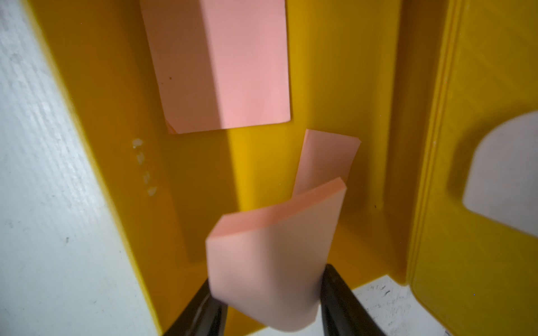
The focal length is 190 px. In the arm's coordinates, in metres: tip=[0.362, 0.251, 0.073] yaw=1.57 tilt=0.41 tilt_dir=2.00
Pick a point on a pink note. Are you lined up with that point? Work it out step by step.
Pink note: pixel (329, 149)
Spot straight below the gripper: (271, 274)
Gap right in the image ≈ 0.076 m
Gap up in the image ≈ 0.042 m
Image right, in the arm's axes = (cos(yaw), sin(yaw)) = (cos(1.57), sin(1.57)) = (0.001, 1.000)
Image up, in the arm's axes = (-sin(yaw), cos(yaw)) = (-1.000, 0.001)
Move = gap right × image right + gap up × image up = 0.076 × (0.001, 1.000) + 0.042 × (-1.000, 0.001) = (-0.042, 0.076) m
Target = tip + move = (0.362, 0.251) + (-0.042, 0.076) = (0.320, 0.327) m
Length of the move = √((-0.042)² + 0.076²) = 0.087 m
Lined up (within 0.02 m)? 0.087 ≥ 0.02, so no
